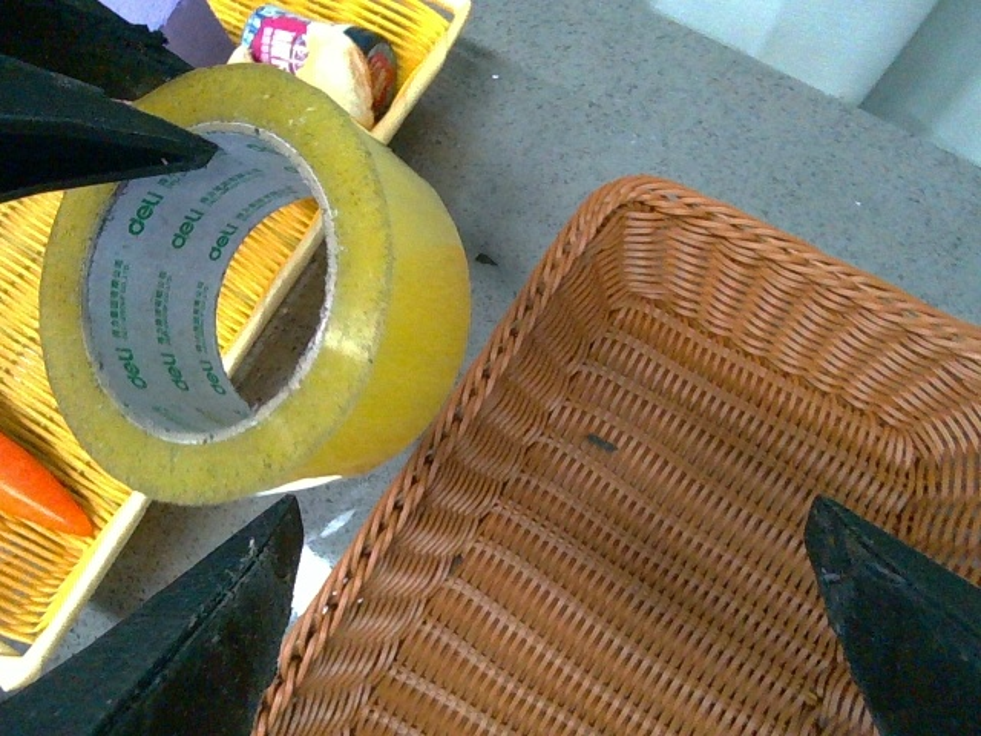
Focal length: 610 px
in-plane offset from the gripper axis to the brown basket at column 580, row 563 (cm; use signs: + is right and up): (3.4, -15.6)
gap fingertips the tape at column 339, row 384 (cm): 5.6
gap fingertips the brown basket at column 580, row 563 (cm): 20.8
